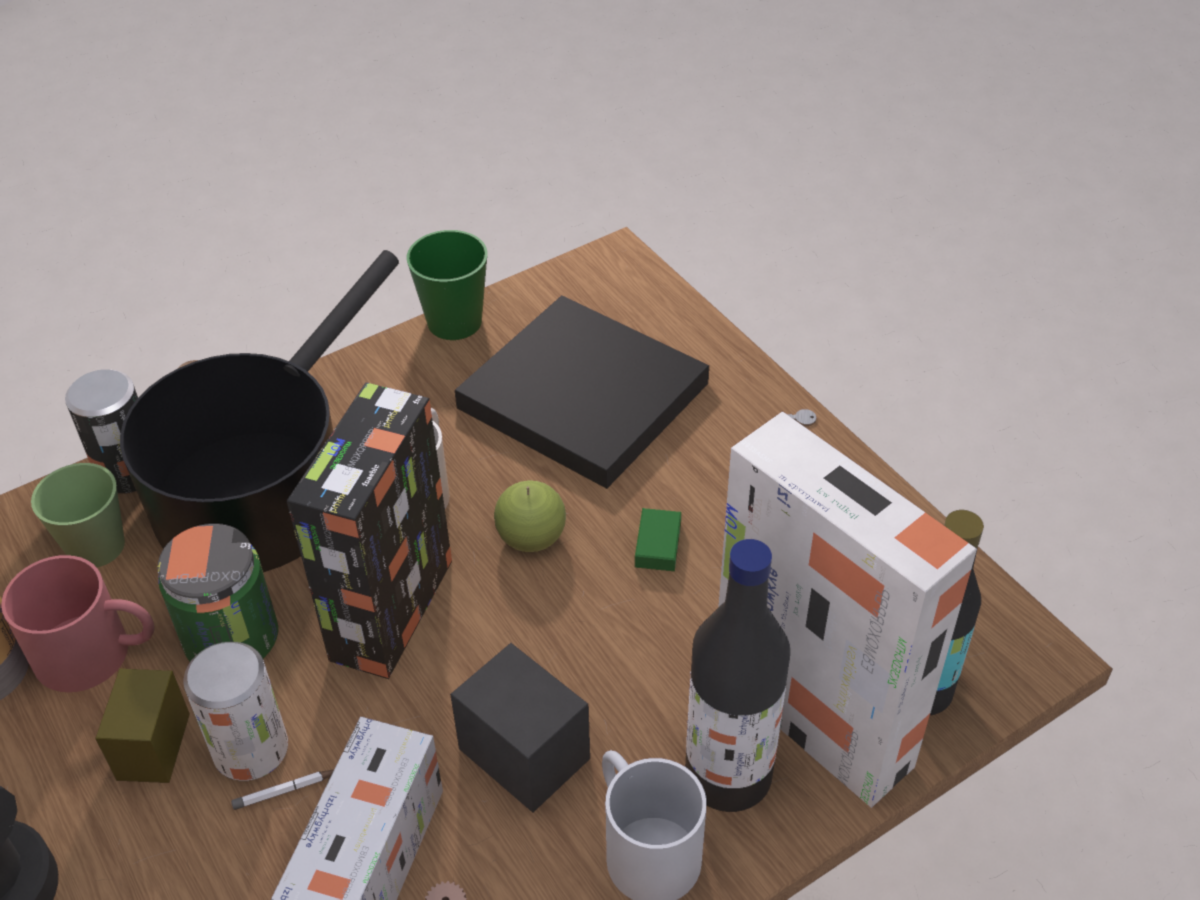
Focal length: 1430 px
Subtracting the depth of the mug at (x=653, y=818) from that of the box at (x=583, y=390) gives 0.32 m.
The jar at (x=216, y=590) appears at a camera distance of 1.24 m.
The distance from the camera to the spot at (x=934, y=498) is 2.64 m.
The cup at (x=78, y=502) lies at roughly 1.42 m from the camera.
From the viewpoint of this photo, the spot at (x=443, y=886) is 1.15 m away.
The spot at (x=193, y=527) appears at a camera distance of 1.28 m.
The distance between the lens and the spot at (x=1175, y=615) is 2.45 m.
